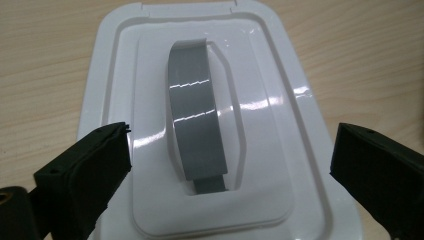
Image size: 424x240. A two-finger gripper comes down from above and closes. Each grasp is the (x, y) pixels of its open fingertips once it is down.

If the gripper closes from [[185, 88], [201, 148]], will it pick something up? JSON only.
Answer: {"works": false, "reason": "too_narrow"}

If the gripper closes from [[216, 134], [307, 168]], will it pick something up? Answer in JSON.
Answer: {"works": false, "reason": "finger_hits_object"}

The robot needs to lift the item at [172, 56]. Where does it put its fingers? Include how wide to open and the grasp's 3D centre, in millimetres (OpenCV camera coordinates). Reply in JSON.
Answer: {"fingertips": [[156, 120], [227, 111]], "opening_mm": 47, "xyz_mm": [-12, -2, 144]}

